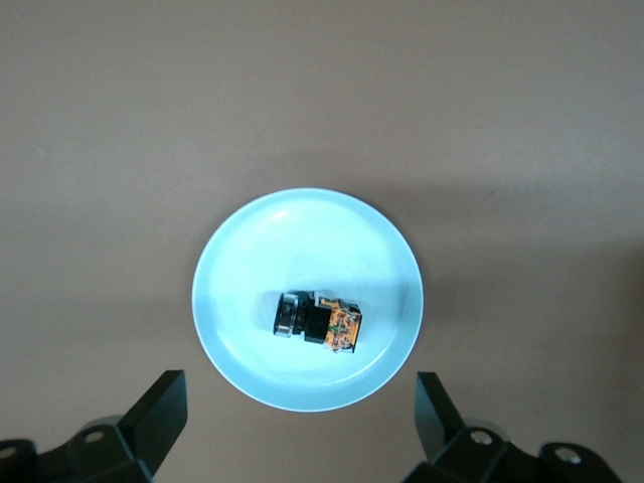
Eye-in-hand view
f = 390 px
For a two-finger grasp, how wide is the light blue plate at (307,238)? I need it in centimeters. 18.5 centimeters
